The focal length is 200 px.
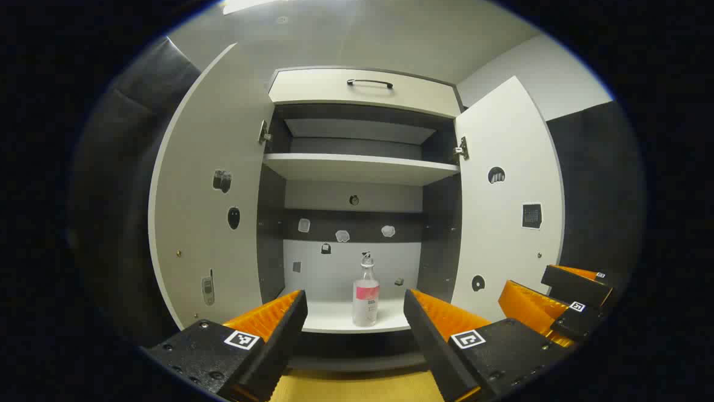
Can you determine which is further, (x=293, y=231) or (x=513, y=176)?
(x=293, y=231)

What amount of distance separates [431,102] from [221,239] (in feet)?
1.97

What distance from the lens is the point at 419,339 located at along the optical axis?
9.0 cm

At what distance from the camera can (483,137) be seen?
34.0 cm

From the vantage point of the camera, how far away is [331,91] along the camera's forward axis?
43.0cm

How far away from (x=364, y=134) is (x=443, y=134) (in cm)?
27.9

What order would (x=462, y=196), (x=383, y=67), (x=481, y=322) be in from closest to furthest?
(x=481, y=322) < (x=462, y=196) < (x=383, y=67)

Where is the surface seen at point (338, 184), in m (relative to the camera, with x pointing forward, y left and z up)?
(0.676, 0.065, 0.065)

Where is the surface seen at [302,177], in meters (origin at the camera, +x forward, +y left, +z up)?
(0.622, 0.182, 0.090)

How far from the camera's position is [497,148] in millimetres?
300

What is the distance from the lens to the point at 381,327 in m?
0.36

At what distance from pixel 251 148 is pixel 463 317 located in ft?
1.40

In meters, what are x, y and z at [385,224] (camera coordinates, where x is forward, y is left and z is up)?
(0.666, -0.101, -0.091)

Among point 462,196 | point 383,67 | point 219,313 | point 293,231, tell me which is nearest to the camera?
point 219,313

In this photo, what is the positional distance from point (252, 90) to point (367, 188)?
50.6 centimetres

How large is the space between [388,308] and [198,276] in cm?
49.0

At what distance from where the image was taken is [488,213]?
1.081 feet

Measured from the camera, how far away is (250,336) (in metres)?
0.06

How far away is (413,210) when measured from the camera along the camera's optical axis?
2.228 ft

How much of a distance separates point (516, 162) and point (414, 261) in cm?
52.1

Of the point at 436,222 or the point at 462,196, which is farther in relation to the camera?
the point at 436,222

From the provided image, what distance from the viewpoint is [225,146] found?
24.1 cm
